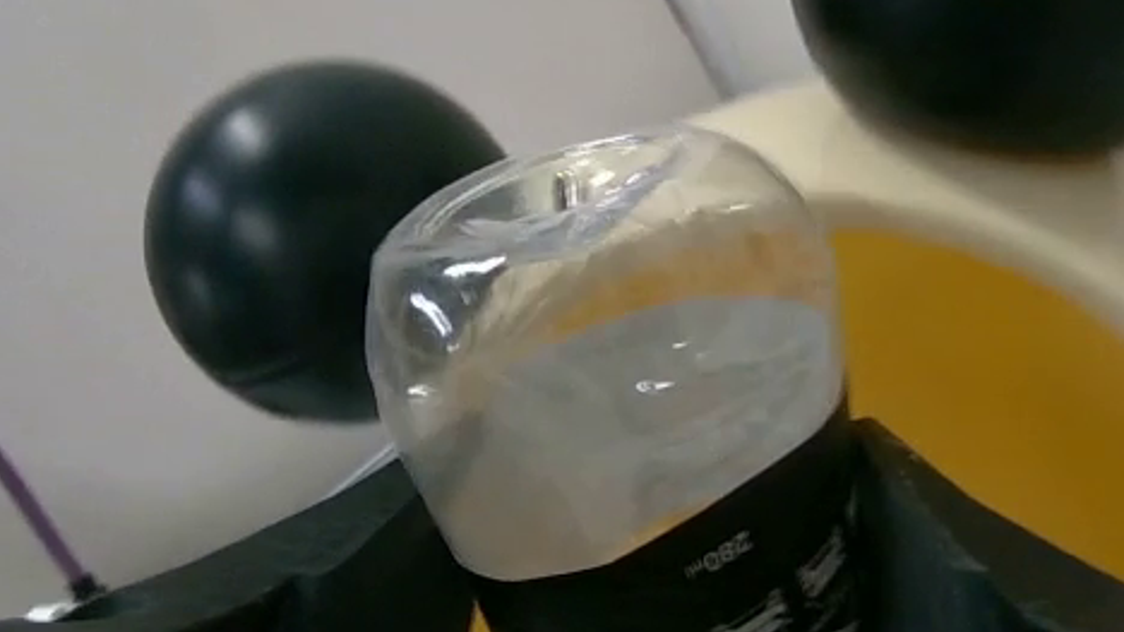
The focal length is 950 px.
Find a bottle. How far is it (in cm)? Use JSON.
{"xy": [604, 337], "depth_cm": 10.2}
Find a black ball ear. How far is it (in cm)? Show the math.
Pixel: (289, 179)
Edge pixels: (222, 382), (377, 68)
Apparent span = √((377 − 222)² + (382 − 68)²) = 350 px
True span ≈ 6.7 cm
Distance from the camera = focal length × true span ÷ apparent span = 950 × 6.7 ÷ 350 = 18.2 cm
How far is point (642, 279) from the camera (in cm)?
10.2
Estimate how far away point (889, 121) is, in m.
0.150
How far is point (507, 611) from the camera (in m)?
0.112
